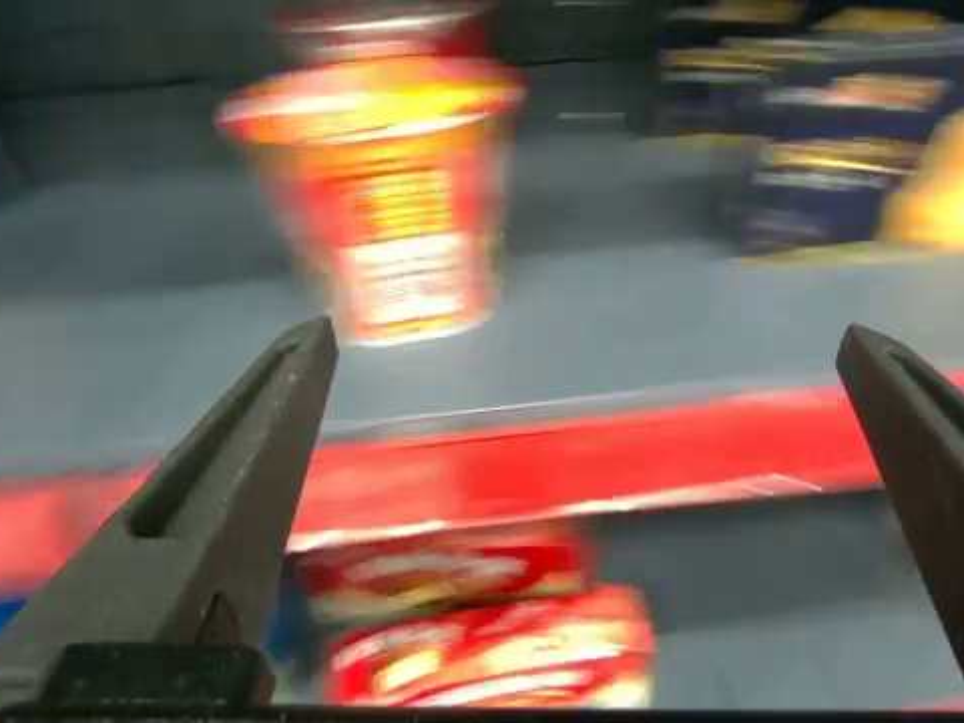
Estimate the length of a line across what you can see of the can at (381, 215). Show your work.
Actual size ≈ 12.9 cm
Endpoints: (366, 60), (394, 342)
Apparent size = √((394 − 366)² + (342 − 60)²) = 283 px
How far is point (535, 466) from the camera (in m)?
0.28
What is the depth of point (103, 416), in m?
0.29
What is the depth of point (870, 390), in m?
0.12
